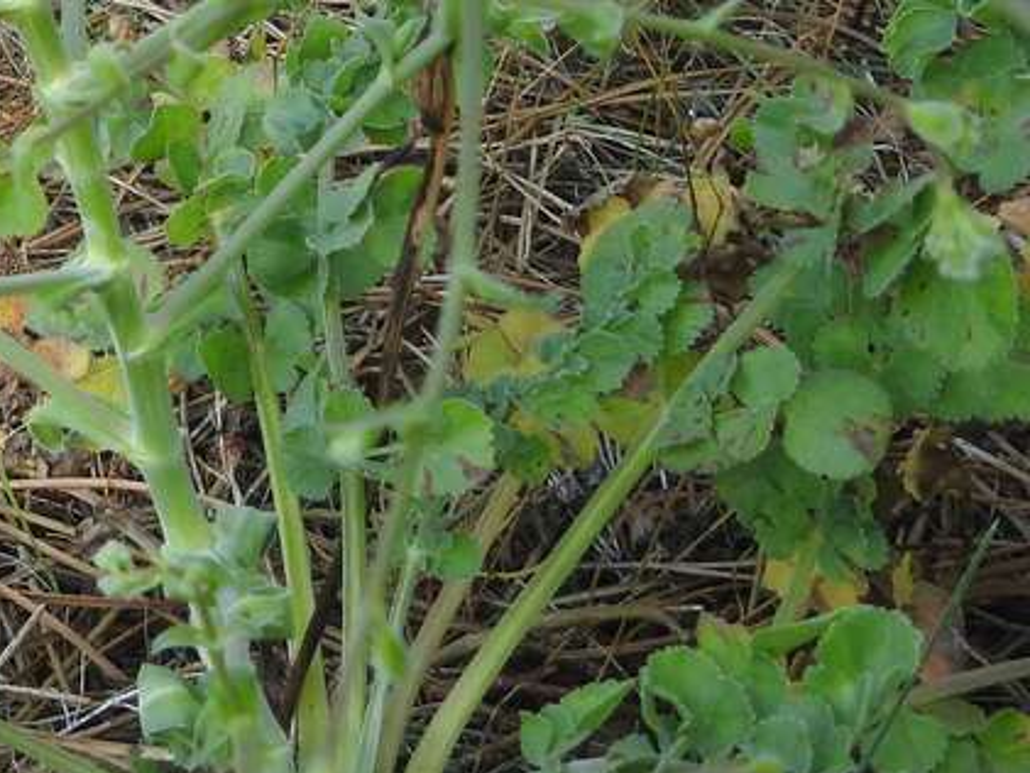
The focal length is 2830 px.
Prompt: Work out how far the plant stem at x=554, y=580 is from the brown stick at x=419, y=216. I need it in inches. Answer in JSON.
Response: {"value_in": 5.9}

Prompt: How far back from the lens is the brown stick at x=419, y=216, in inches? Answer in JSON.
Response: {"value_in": 41.2}

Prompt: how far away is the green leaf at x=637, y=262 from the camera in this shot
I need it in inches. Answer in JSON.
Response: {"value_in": 41.9}

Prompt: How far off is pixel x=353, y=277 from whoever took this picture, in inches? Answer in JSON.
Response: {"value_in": 43.6}

